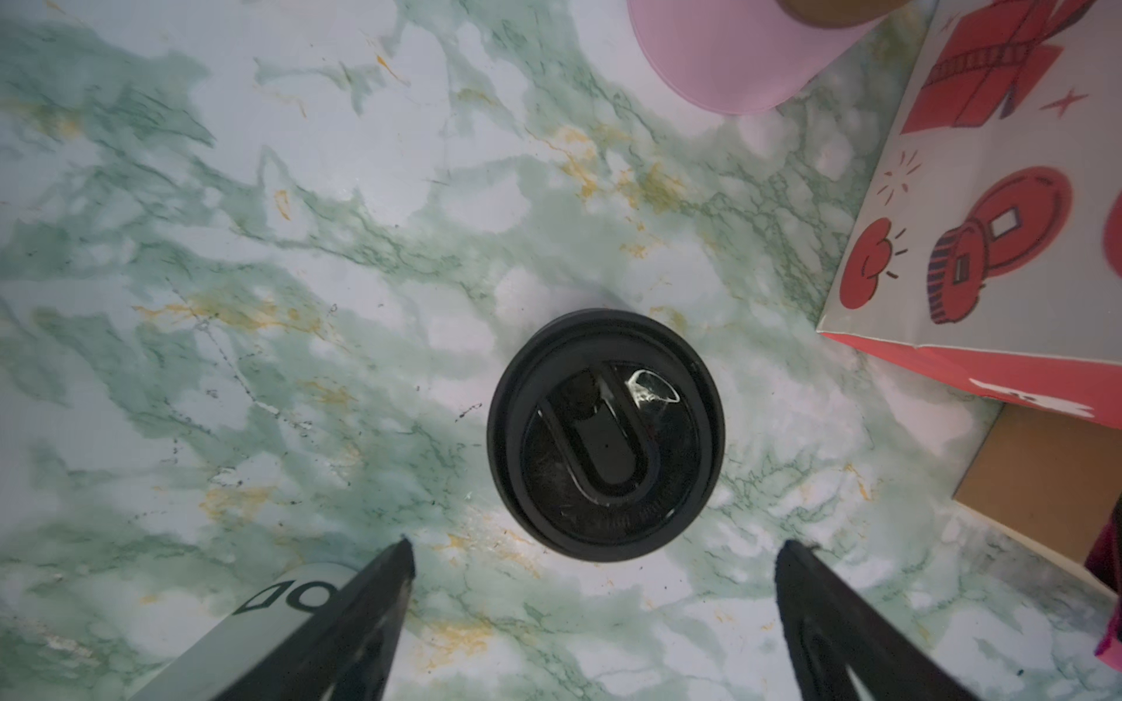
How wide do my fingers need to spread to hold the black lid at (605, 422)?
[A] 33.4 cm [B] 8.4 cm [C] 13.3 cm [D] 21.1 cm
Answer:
B
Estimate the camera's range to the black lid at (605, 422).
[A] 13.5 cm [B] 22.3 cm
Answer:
A
